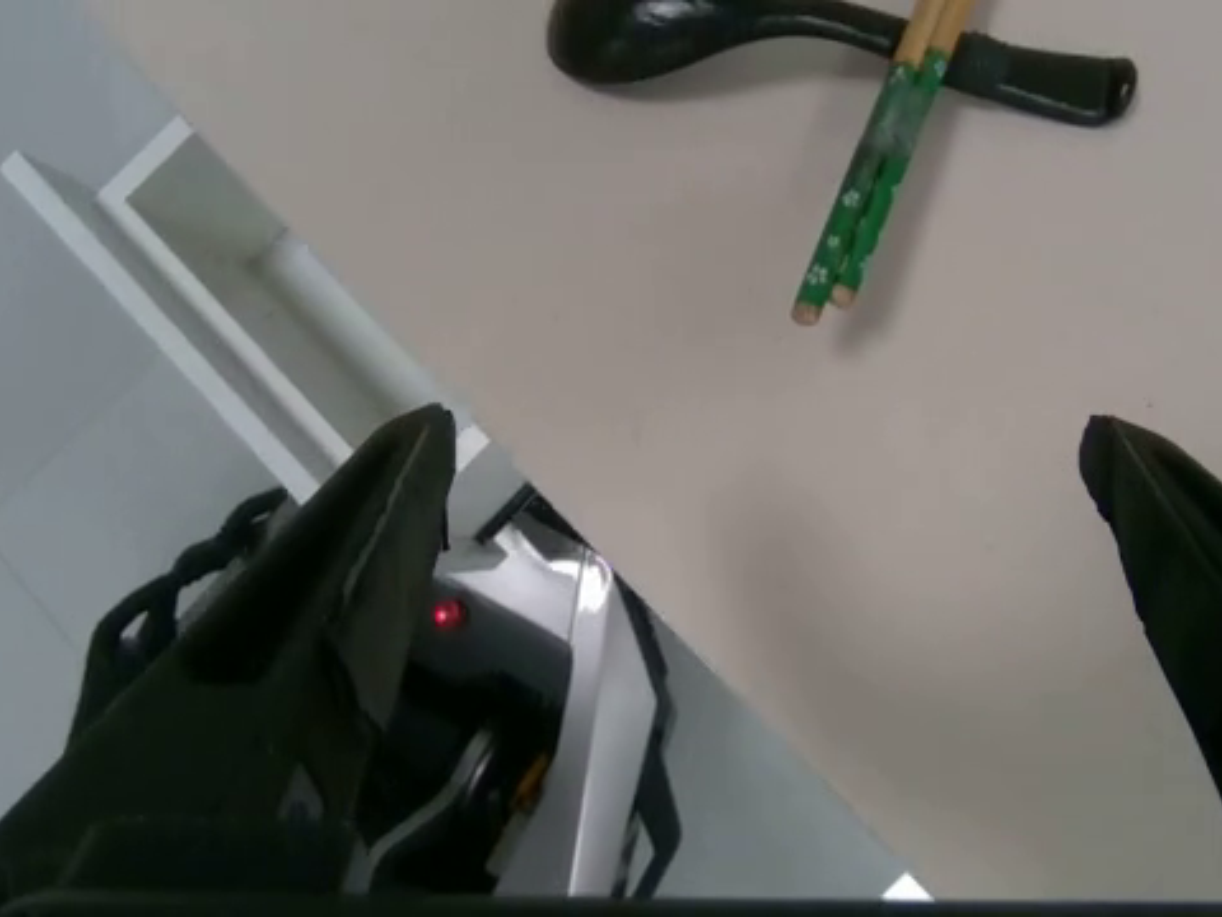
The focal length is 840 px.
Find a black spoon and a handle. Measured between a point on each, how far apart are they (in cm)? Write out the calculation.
Black spoon: at (617, 39), depth ≈ 25.3 cm
Handle: at (1062, 87), depth ≈ 25.9 cm
Difference across the image ≈ 13.9 cm
Depth difference = 25.9 - 25.3 = 0.6 cm
Straight-line distance = √(difference across the image² + depth difference²) = √(13.9² + 0.6²) = 13.9 cm
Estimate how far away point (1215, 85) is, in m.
0.279
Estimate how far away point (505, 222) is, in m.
0.269
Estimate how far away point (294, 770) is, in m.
0.073
